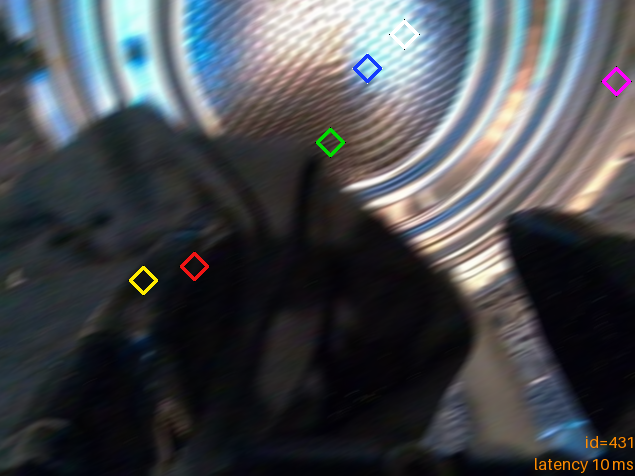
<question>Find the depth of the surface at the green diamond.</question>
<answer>around 47.3 cm</answer>
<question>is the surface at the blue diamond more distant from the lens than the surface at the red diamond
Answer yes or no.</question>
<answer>yes</answer>
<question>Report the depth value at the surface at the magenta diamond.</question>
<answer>around 36.2 cm</answer>
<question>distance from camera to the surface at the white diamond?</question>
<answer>around 41.6 cm</answer>
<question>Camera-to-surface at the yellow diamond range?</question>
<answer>around 6.4 cm</answer>
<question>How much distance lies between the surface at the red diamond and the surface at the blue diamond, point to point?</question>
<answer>around 42.0 cm</answer>
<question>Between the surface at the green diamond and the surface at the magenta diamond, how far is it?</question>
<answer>around 28.6 cm</answer>
